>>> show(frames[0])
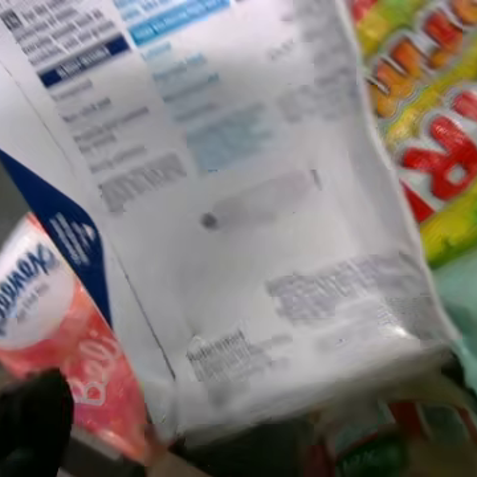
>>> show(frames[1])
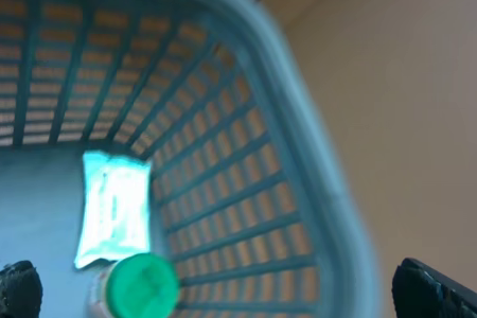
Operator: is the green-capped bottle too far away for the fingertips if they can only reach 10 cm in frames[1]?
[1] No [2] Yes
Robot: 2
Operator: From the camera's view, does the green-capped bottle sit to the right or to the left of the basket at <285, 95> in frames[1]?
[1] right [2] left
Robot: 2
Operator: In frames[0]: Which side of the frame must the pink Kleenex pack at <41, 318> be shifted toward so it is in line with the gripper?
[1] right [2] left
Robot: 1
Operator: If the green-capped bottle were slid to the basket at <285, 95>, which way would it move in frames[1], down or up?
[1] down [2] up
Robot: 2
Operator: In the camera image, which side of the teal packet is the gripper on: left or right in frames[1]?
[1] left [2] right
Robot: 2
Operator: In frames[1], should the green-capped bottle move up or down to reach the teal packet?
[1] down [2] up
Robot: 2
